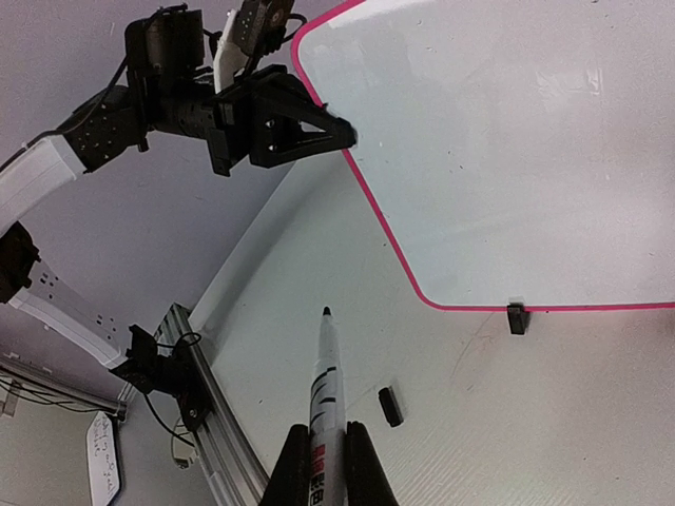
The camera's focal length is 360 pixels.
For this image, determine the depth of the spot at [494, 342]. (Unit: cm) 31.7cm.
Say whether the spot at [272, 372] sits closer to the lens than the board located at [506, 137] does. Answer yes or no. No.
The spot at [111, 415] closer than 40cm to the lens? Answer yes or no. No.
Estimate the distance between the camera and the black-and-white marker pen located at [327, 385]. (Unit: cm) 10.4cm.
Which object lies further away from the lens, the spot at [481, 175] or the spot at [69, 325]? The spot at [69, 325].
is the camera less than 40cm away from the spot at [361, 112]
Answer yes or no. Yes.
